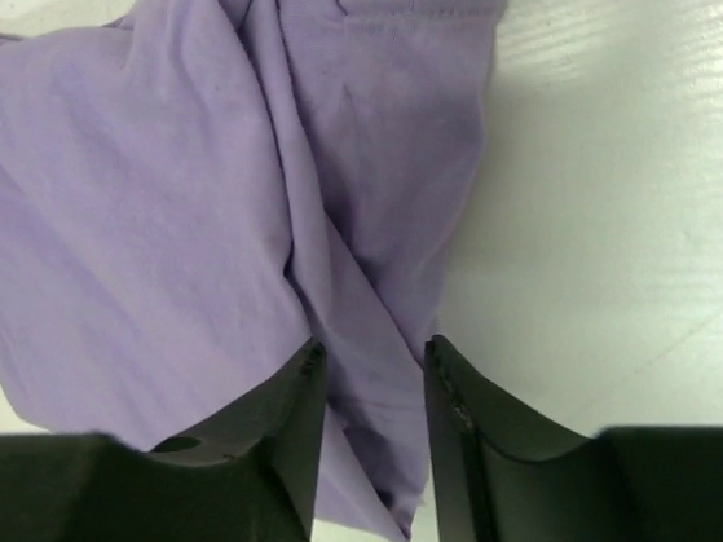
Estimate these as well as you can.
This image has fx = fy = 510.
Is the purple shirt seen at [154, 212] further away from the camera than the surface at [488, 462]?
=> Yes.
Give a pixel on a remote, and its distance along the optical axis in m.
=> I'd need a view that shows the remote, and this one doesn't.
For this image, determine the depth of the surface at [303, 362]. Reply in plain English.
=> I'd estimate 0.120 meters.
